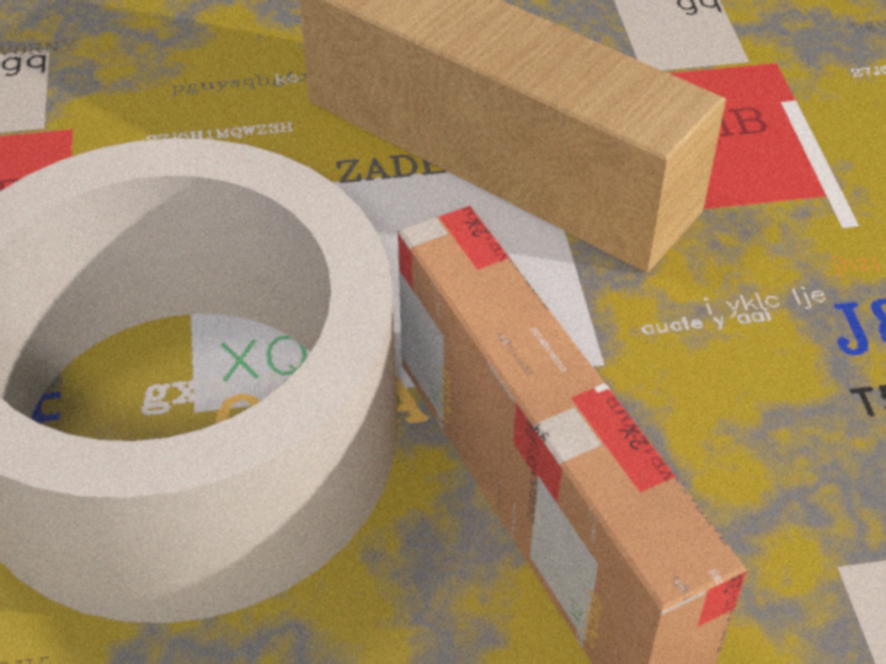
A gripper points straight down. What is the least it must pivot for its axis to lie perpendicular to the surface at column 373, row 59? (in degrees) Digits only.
90
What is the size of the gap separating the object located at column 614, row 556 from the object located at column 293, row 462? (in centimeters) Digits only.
0.4
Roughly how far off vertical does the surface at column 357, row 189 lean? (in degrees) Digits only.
90
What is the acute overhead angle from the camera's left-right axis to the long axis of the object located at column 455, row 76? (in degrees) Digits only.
37
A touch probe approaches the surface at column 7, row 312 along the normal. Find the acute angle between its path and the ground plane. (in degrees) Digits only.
0
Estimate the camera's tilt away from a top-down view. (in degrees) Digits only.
41
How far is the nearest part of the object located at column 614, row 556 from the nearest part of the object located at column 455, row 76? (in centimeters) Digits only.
4.8
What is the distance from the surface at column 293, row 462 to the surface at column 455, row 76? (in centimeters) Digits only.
13.3
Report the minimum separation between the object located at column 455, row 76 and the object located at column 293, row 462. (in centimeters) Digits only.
6.0
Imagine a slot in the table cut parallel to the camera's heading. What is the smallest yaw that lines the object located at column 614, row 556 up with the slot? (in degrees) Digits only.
27
